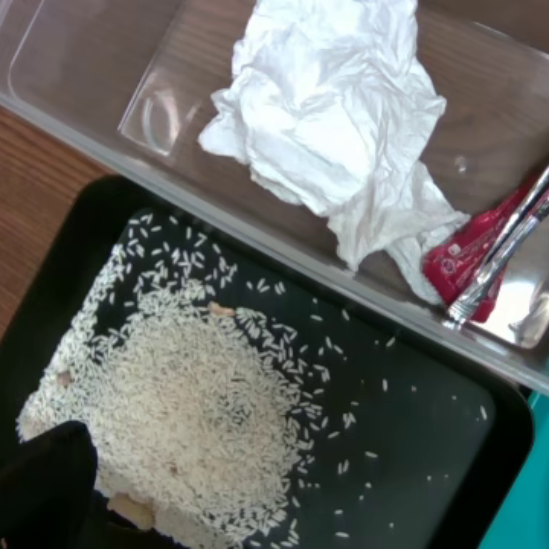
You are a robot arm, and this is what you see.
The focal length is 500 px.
the white tissue at x=330, y=105 vertical misalignment, end effector frame (centimeters; count down as positive) = -4
tool tip to the black tray at x=421, y=424 (centimeters) = 20
the white tissue at x=330, y=105 camera range (centimeters) = 27
